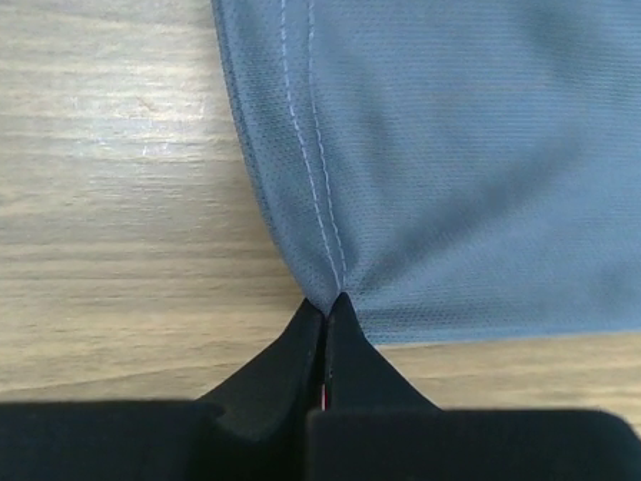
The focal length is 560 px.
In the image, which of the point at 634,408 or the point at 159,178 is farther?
the point at 634,408

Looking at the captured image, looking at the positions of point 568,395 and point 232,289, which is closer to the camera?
point 232,289

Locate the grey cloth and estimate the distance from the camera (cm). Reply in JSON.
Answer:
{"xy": [534, 100], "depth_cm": 13.9}

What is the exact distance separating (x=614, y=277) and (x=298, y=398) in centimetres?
12.3

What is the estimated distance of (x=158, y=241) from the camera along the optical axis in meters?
0.152

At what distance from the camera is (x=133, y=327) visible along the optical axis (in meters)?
0.166

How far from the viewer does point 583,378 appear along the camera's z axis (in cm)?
18.3

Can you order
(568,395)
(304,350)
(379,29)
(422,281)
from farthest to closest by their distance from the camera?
(568,395) → (422,281) → (379,29) → (304,350)

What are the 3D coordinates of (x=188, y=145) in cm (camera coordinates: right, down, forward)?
(-3.2, -2.3, 13.9)

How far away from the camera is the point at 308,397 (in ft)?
0.281

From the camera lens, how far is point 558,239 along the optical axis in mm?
156

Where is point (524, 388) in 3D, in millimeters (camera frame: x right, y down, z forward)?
(68, 50, 184)

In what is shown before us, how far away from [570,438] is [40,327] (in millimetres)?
164

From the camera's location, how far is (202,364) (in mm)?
174

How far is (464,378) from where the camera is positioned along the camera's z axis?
0.181 m

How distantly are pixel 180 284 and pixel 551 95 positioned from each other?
0.111 m

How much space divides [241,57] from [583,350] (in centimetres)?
13.8

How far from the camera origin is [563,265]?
0.160m
